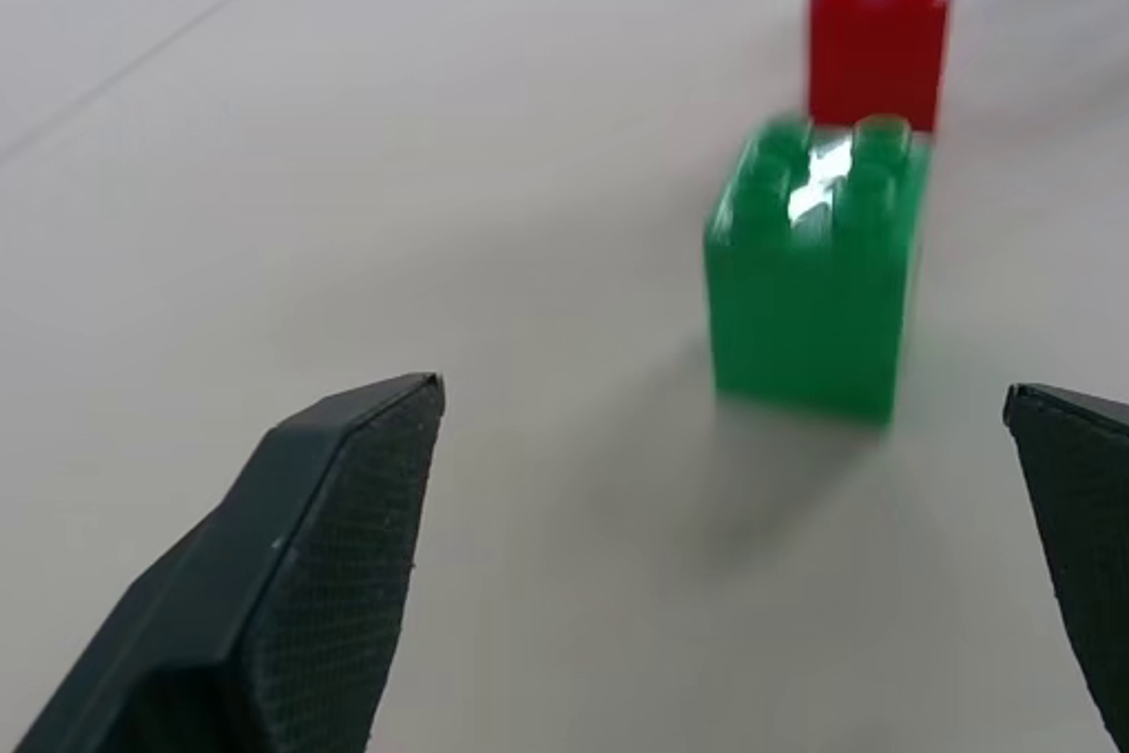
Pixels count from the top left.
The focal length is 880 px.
Is the green cube at (811, 231)'s width under 20 mm? No
Roughly how long would you say the green cube at (811, 231) is, in mm? 49
Between the green cube at (811, 231) and the red cube at (879, 3), which is at greater depth? red cube
